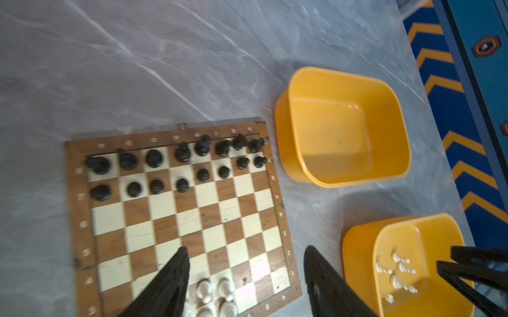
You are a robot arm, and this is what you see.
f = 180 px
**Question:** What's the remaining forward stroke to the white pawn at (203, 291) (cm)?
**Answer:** approximately 5 cm

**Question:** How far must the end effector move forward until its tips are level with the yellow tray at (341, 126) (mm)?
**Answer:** approximately 274 mm

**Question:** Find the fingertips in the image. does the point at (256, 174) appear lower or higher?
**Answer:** higher

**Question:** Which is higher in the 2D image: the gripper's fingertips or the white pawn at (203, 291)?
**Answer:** the gripper's fingertips

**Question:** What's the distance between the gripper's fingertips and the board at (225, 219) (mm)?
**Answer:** approximately 139 mm

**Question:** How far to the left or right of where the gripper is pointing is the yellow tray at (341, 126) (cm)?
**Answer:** right 19 cm

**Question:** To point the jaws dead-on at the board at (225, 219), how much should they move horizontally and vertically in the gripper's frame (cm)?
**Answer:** left 3 cm, down 8 cm

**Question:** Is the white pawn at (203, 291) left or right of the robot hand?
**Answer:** left

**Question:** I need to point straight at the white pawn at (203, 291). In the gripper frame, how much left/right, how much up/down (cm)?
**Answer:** left 5 cm, down 13 cm

